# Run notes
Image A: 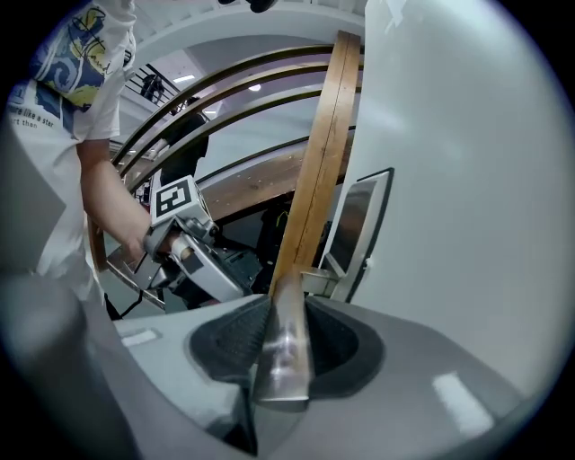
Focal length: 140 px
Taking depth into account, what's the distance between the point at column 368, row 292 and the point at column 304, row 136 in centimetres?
221.6 cm
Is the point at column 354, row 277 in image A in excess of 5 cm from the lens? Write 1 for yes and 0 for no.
1
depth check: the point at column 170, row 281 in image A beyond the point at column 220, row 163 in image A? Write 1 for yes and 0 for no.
0
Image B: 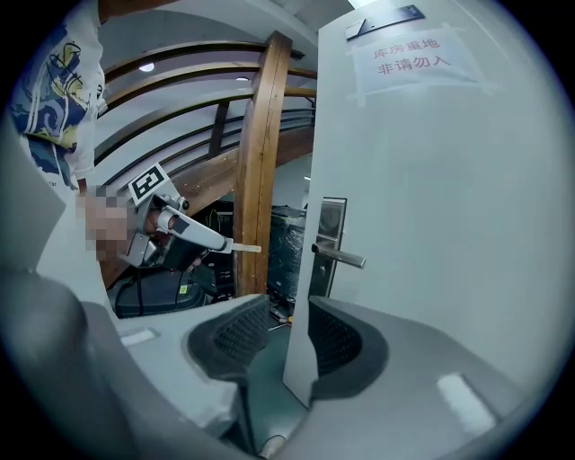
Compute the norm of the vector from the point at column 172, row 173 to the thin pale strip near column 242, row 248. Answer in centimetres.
192.9 cm
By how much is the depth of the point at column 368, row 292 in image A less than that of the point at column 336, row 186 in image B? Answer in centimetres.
23.8 cm
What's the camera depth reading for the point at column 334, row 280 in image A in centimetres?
13.0 cm
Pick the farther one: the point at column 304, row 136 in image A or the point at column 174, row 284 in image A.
the point at column 304, row 136 in image A
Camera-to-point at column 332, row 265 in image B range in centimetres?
33.7 cm
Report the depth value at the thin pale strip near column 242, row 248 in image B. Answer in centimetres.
20.8 cm
